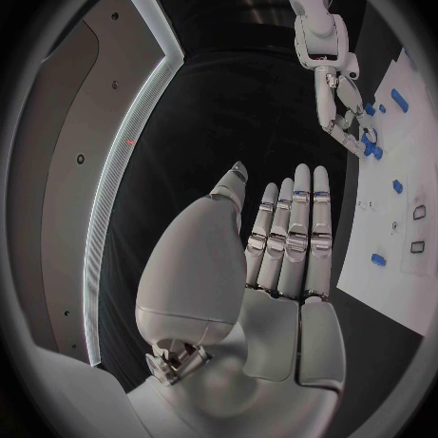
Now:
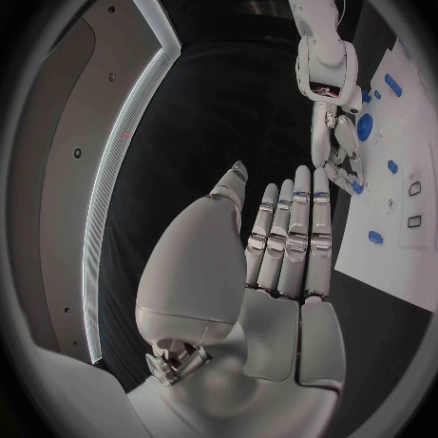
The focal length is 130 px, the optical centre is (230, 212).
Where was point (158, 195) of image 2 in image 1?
[159, 204]
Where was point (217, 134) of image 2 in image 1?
[218, 144]
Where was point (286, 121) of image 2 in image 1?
[288, 130]
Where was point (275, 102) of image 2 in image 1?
[277, 111]
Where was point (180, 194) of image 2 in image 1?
[182, 204]
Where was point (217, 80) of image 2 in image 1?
[219, 89]
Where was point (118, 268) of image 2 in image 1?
[118, 274]
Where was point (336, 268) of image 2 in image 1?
[338, 286]
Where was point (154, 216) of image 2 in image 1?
[155, 225]
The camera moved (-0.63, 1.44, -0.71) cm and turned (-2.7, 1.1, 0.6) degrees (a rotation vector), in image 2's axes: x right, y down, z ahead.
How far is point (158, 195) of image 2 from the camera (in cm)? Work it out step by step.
Same point in image 1: (159, 204)
Lens distortion: too large to triangulate
Depth ≈ 72.4 cm
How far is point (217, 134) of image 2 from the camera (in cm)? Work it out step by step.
Same point in image 1: (218, 144)
Lens distortion: too large to triangulate
Depth ≈ 67.5 cm
